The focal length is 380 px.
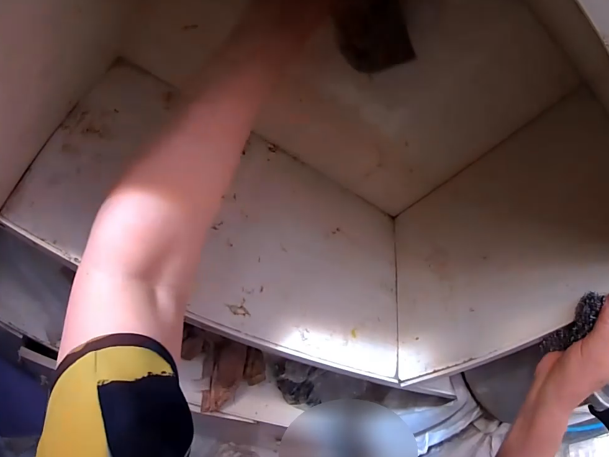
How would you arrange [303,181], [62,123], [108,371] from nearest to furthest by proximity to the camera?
[108,371] < [62,123] < [303,181]

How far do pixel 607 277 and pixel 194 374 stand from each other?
0.647 m

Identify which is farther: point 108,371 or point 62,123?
point 62,123

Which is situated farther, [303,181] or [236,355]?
[236,355]

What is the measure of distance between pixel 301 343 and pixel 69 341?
0.249 m

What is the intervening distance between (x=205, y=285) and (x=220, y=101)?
179mm

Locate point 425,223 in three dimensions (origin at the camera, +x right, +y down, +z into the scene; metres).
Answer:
(0.168, -0.007, 0.515)

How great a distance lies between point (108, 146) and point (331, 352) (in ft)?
1.053

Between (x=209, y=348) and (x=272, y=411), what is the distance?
17.8cm

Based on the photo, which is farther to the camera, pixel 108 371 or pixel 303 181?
pixel 303 181

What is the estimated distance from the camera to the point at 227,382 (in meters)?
0.645

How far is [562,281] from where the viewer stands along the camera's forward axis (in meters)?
0.299

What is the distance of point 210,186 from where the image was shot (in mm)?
257

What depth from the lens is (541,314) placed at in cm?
30.5

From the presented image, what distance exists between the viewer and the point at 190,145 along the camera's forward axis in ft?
0.771

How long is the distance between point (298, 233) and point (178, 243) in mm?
233

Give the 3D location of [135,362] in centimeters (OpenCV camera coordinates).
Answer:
(-9.0, 6.9, 17.7)

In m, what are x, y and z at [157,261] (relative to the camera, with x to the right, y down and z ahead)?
(-0.093, 0.021, 0.227)

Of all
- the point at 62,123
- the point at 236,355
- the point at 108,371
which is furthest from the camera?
the point at 236,355

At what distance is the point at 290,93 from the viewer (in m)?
0.436

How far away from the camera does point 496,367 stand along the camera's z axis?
1.352 ft

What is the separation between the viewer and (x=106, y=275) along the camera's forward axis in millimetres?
203

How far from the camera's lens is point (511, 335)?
0.323 metres
